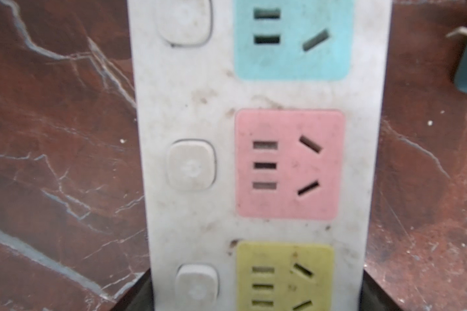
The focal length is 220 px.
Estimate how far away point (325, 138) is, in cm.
7.1
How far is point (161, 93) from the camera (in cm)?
7.0
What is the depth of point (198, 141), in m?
0.072
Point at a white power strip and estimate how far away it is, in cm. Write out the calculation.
Pixel: (260, 39)
Edges: (141, 156), (375, 156)
Apparent span = 375 − 141 = 234 px
Actual span ≈ 7.7 cm
Distance = focal length × actual span / apparent span = 220 × 7.7 / 234 = 7.2 cm
